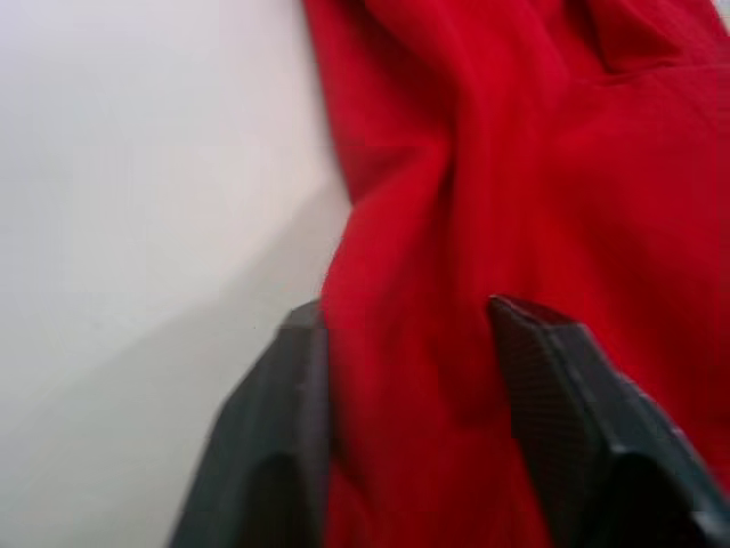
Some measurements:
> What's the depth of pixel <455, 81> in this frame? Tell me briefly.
Somewhere near 10.8 cm.
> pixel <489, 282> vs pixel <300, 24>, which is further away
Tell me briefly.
Pixel <300, 24> is further away.
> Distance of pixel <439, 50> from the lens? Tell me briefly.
The depth is 10.8 cm.
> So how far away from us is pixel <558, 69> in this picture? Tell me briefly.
The depth is 12.5 cm.
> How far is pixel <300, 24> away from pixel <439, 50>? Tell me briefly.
Around 5.2 cm, point to point.
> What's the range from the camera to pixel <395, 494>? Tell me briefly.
Roughly 8.1 cm.
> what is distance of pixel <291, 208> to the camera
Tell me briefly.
The depth is 11.6 cm.
